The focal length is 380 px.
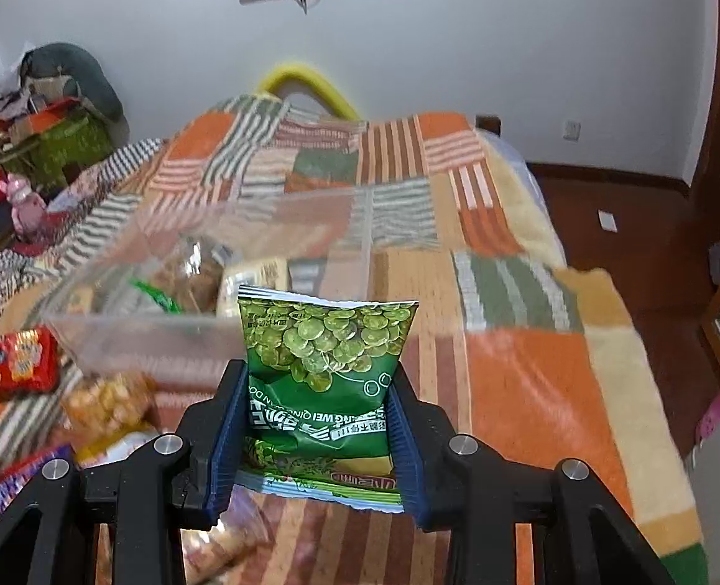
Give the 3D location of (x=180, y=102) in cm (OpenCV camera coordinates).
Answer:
(-79.8, -87.4, 146.5)

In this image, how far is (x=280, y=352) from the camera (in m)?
0.105

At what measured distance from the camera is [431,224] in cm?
50.0

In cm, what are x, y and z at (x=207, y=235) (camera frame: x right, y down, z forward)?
(-14.7, -5.5, 35.0)

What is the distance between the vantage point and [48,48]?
1.070 meters

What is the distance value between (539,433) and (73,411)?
28.2 centimetres

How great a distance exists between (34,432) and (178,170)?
593mm

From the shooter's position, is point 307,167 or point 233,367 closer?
point 233,367

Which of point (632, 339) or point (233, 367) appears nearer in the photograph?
point (233, 367)

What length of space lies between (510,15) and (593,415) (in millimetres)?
1584

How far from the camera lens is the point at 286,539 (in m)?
0.172

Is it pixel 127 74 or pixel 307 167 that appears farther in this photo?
pixel 127 74

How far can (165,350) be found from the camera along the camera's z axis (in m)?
0.238

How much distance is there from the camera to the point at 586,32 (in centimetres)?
114.9

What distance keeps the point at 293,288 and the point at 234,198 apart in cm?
34.2

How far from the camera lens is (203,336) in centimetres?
22.3

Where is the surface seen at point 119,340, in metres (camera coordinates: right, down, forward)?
(-0.169, 0.036, 0.234)

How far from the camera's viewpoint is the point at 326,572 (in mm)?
155

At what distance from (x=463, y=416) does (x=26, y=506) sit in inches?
8.75

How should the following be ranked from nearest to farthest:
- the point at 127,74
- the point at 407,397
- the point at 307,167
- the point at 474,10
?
the point at 407,397 < the point at 307,167 < the point at 474,10 < the point at 127,74

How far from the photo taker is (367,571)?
6.07 inches

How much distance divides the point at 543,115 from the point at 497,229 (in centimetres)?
136.8

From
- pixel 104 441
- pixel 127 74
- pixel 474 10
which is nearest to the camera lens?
pixel 104 441
